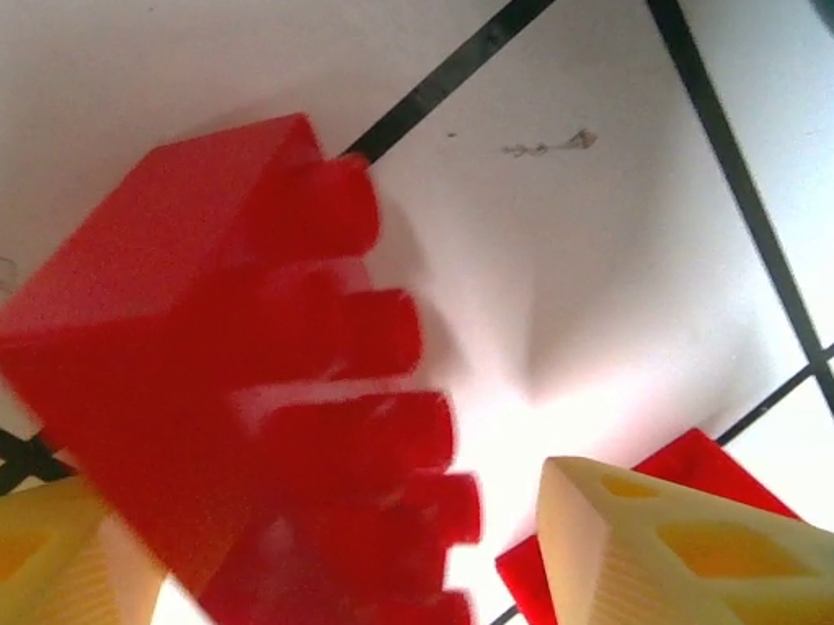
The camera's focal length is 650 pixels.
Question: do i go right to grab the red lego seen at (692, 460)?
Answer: Yes.

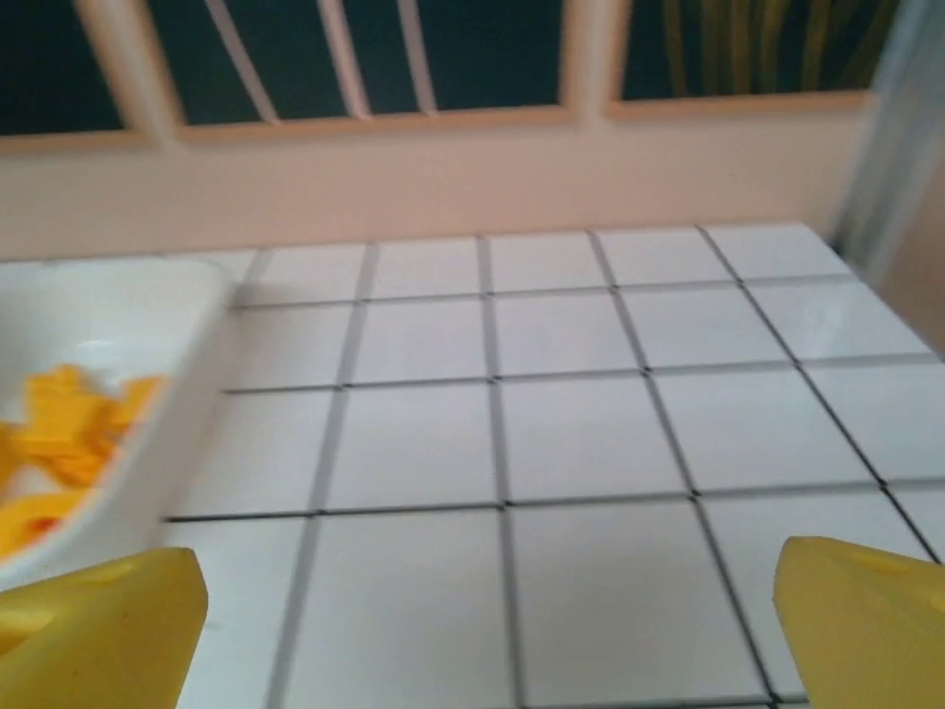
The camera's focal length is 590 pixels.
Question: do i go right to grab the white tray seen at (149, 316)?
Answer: No.

